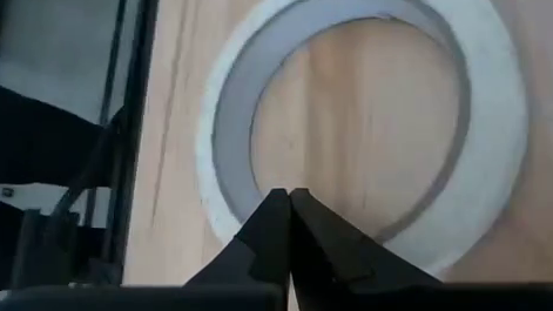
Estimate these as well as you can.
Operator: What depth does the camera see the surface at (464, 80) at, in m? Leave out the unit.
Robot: 0.096
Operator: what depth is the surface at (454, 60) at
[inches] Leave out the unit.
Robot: 4.1
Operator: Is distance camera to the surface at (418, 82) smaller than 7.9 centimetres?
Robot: no
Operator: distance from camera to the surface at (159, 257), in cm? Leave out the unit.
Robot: 15.6
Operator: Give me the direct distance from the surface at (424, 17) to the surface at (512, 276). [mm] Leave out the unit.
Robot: 68
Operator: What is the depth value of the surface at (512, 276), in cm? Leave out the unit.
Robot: 9.0
